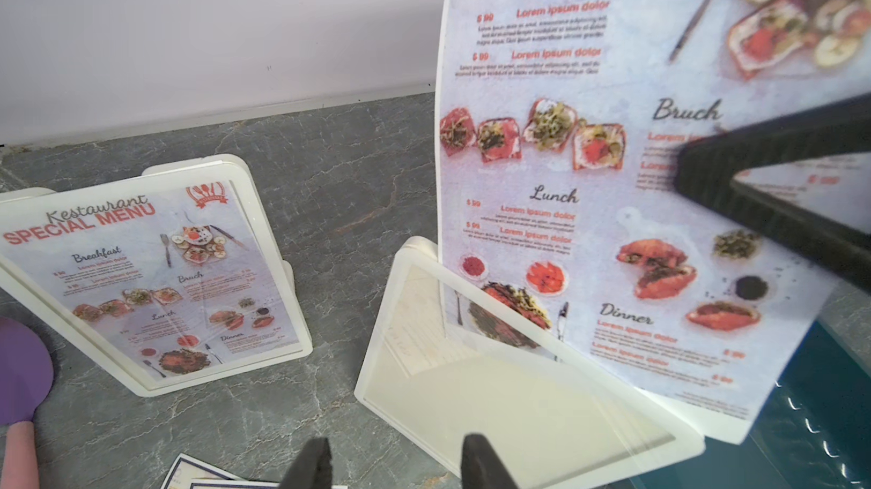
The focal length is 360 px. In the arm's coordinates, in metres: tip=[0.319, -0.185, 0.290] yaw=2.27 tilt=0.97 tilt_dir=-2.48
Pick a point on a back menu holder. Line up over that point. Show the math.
Back menu holder: at (120, 281)
Where the gripper would land: (372, 463)
Gap right in the image ≈ -0.178 m
Gap up in the image ≈ 0.102 m
Image right, in the arm's axes = (cos(yaw), sin(yaw)) = (cos(2.27), sin(2.27)) = (-0.644, 0.765)
Image up, in the arm's axes = (-sin(yaw), cos(yaw)) = (-0.765, -0.644)
Move = gap right × image right + gap up × image up = -0.178 × (-0.644, 0.765) + 0.102 × (-0.765, -0.644) = (0.037, -0.202) m
Goal = tip + move = (0.319, -0.185) + (0.037, -0.202) = (0.356, -0.387) m
Distance to move = √(0.037² + (-0.202)²) = 0.205 m
Lined up to begin with (within 0.02 m)? 0.205 ≥ 0.02, so no
